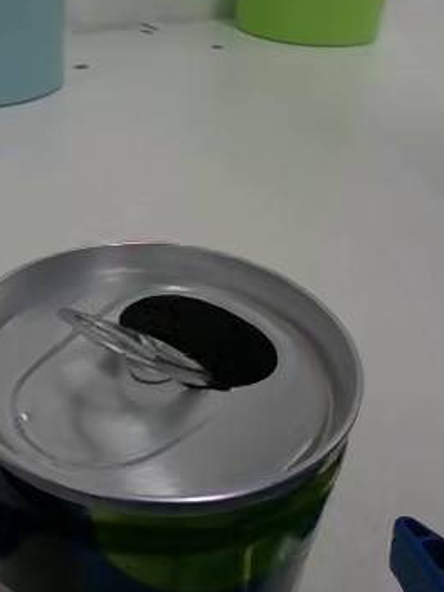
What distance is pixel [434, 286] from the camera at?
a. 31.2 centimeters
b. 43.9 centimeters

a

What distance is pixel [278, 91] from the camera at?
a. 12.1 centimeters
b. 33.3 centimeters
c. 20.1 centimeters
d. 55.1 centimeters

d

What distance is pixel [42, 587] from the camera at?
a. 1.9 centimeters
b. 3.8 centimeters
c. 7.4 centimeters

c

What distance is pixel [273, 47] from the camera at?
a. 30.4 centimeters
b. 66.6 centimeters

b

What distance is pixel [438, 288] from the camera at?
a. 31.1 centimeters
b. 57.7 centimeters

a

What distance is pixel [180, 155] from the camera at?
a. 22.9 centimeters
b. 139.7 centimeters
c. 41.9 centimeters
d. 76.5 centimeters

c

